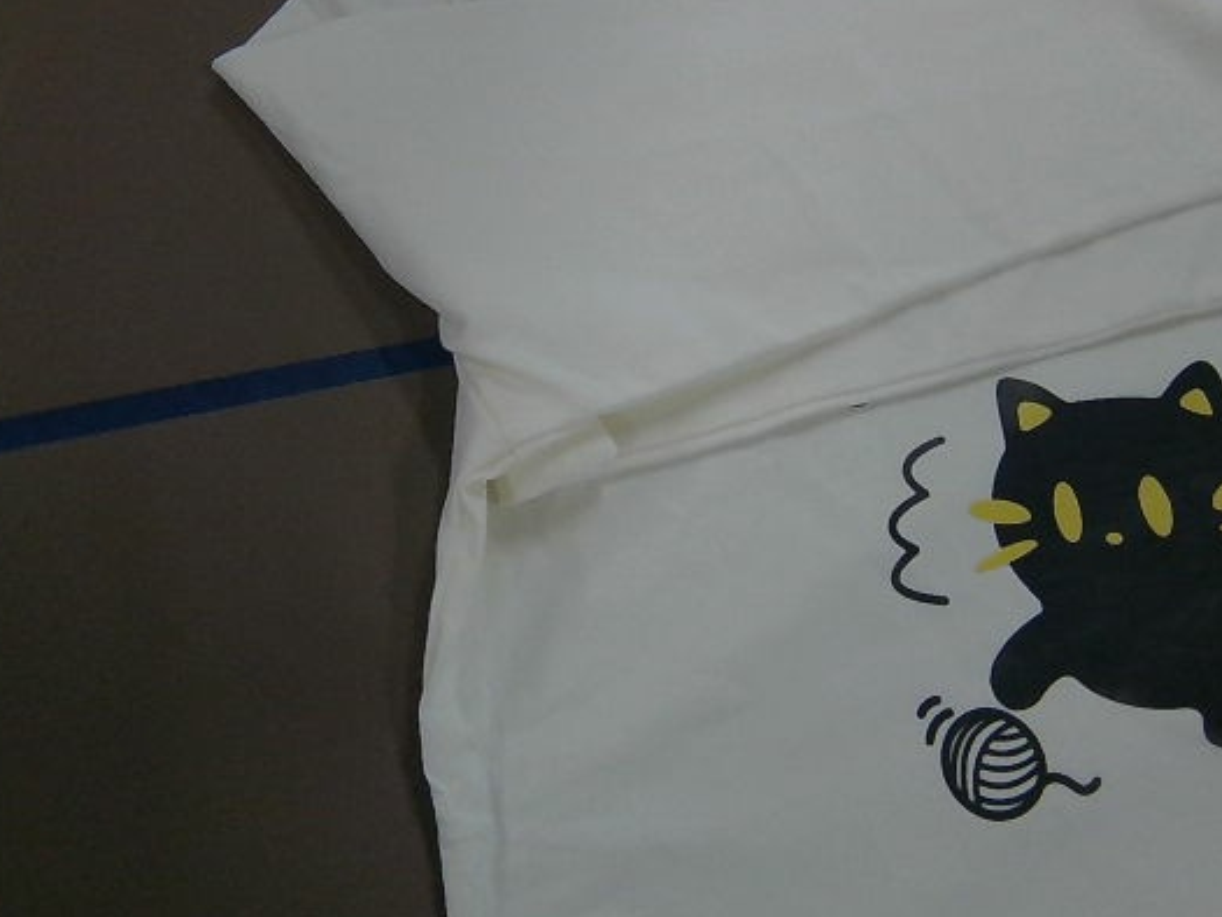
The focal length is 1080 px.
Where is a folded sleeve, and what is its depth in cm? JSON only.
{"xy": [822, 175], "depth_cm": 37.5}
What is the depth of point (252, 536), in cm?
31.5
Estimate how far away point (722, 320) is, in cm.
35.2
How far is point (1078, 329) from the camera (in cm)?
36.7
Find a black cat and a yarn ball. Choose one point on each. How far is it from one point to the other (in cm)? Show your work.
Black cat: at (1195, 571), depth ≈ 34.6 cm
Yarn ball: at (990, 759), depth ≈ 31.9 cm
Difference across the image ≈ 9.0 cm
Depth difference = 34.6 - 31.9 = 2.7 cm
Total distance = √(difference across the image² + depth difference²) = √(9.0² + 2.7²) = 9.4 cm
